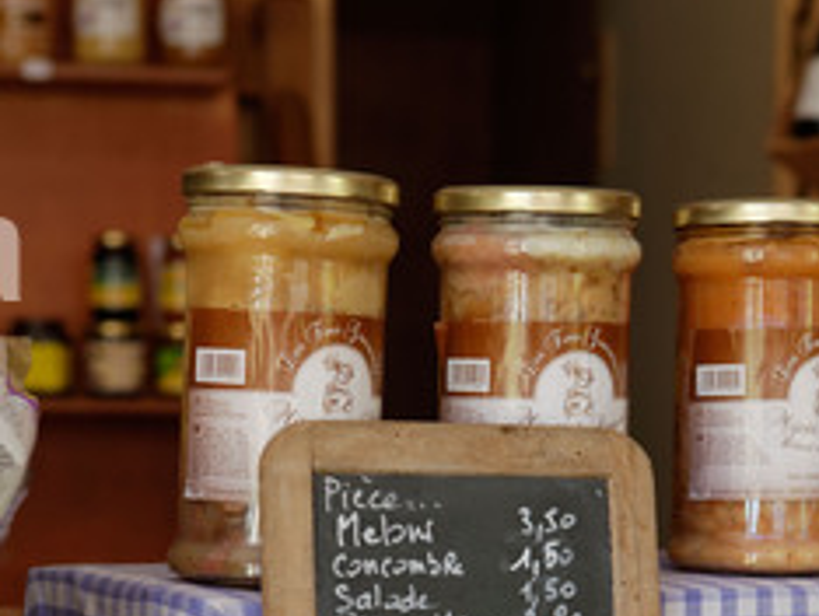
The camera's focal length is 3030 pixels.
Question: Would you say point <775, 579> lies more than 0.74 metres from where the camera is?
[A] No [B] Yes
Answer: B

